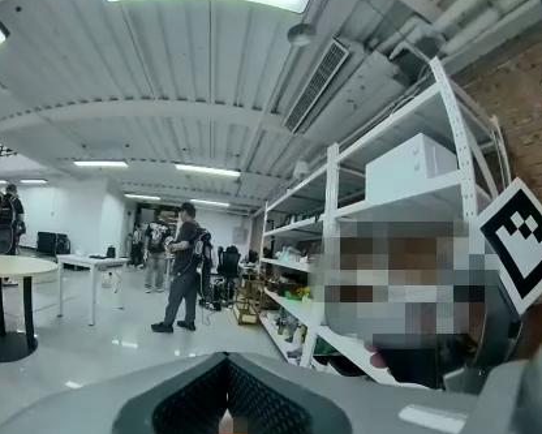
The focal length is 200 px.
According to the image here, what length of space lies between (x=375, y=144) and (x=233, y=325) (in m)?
2.638

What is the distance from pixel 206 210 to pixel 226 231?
31.80 inches

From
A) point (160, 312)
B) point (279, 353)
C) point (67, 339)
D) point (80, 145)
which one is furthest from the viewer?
point (80, 145)

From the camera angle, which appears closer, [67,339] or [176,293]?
[67,339]

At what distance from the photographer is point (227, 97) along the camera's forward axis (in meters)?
2.312

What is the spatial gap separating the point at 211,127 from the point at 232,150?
75.2 centimetres

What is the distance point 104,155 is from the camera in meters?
3.344

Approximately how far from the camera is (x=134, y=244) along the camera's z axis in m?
4.547

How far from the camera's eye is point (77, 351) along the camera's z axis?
889 mm

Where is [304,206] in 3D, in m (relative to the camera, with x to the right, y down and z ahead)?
(0.488, -0.157, 2.991)

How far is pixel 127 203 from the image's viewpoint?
4652 millimetres

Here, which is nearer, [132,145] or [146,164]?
[132,145]

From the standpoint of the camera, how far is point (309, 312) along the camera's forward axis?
1.739m

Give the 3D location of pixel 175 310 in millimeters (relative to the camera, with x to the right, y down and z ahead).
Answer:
(-1109, 1092, 1948)

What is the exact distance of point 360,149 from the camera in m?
1.320

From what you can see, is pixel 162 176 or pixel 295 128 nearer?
pixel 295 128

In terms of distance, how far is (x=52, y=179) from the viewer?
332.8 centimetres

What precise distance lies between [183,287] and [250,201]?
382.3 centimetres

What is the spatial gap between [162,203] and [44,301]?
3.798 m

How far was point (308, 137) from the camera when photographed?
2.533 m

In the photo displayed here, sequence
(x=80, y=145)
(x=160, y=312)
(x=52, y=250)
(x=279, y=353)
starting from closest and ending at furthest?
1. (x=279, y=353)
2. (x=160, y=312)
3. (x=80, y=145)
4. (x=52, y=250)

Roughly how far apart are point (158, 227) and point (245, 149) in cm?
228.6

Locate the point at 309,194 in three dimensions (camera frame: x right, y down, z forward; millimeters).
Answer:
(466, -272, 2471)
